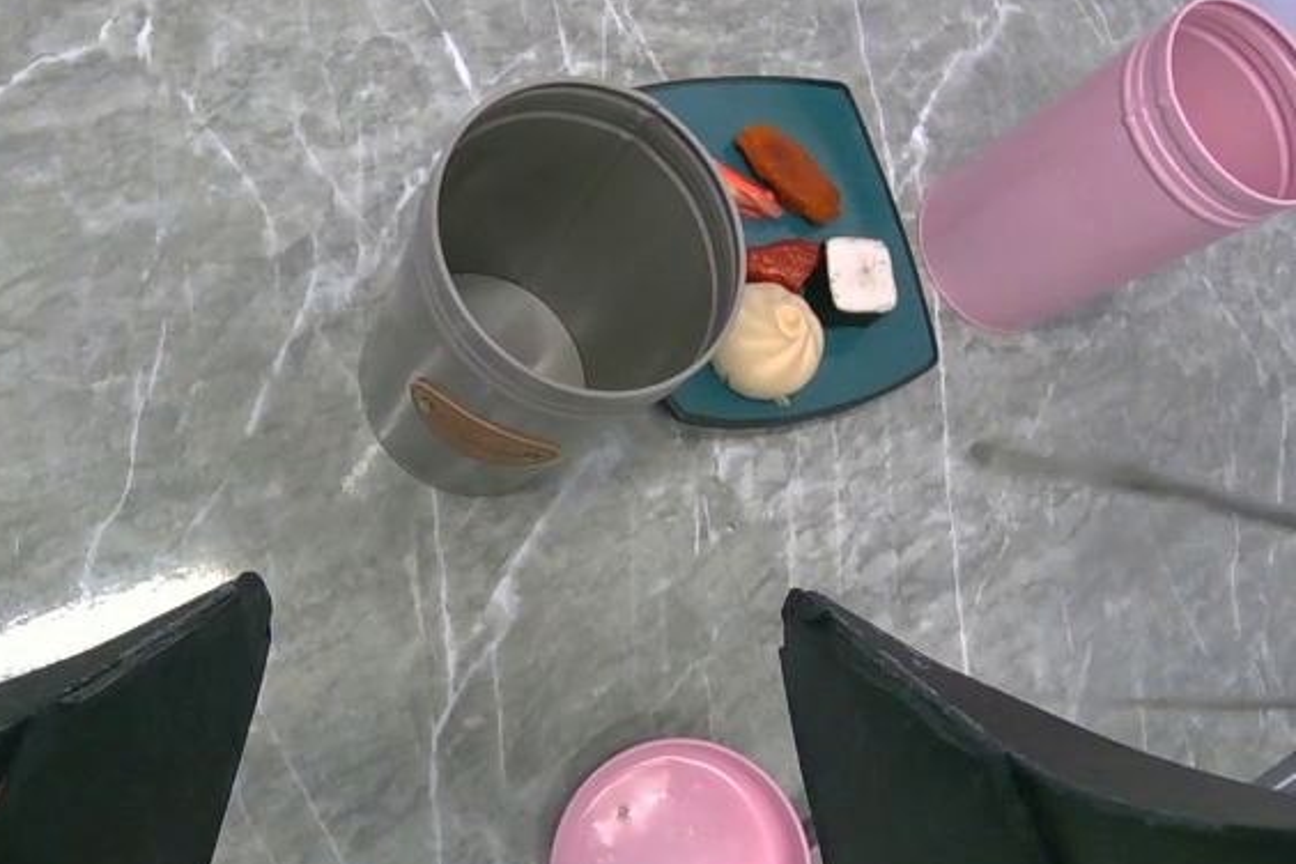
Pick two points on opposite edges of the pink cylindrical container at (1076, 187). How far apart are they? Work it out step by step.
True size ≈ 9.7 cm
Edge pixels: (1080, 86), (1163, 265)
Apparent size = √((1163 - 1080)² + (265 - 86)²) = 197 px
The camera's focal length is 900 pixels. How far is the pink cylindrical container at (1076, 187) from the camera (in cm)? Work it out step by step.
Distance from the camera = focal length · true size / apparent size = 900 · 9.7 / 197 = 44.3 cm
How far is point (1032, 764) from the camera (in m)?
0.077
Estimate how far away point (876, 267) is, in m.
0.464
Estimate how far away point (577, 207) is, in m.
0.347
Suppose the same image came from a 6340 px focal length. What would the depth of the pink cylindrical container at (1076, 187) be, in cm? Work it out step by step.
Distance from the camera = focal length · true size / apparent size = 6340 · 9.7 / 197 = 312.2 cm
